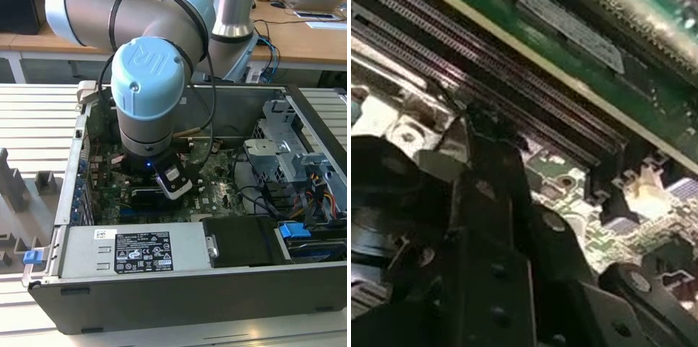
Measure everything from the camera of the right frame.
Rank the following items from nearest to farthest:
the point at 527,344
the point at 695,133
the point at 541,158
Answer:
the point at 527,344
the point at 695,133
the point at 541,158

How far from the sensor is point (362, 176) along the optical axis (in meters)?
0.10

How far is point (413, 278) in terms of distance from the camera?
0.10 meters

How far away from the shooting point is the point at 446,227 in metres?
0.12

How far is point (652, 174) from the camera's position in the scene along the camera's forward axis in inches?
5.70

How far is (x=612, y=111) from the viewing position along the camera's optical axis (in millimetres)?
108

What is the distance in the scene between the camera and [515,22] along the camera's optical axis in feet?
0.34

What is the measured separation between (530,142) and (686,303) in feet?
0.23

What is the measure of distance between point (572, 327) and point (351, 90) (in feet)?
0.29

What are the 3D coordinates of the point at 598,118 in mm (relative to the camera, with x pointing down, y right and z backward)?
(-13, 17, -147)

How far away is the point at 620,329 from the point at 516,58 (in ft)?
0.22

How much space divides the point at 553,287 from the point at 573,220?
0.08 m

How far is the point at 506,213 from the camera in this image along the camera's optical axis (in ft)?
0.38

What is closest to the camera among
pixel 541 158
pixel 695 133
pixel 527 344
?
pixel 527 344

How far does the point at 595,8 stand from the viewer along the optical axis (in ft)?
0.42

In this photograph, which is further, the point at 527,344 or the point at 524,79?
the point at 524,79

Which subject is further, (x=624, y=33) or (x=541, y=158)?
(x=541, y=158)

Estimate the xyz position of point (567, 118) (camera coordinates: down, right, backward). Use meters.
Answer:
(-0.013, 0.010, -0.148)

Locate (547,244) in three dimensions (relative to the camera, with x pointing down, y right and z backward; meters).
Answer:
(0.013, 0.004, -0.115)

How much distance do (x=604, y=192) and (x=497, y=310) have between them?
75mm

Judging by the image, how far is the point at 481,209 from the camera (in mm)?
113

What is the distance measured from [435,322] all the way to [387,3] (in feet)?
0.25

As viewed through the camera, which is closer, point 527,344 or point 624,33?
point 527,344
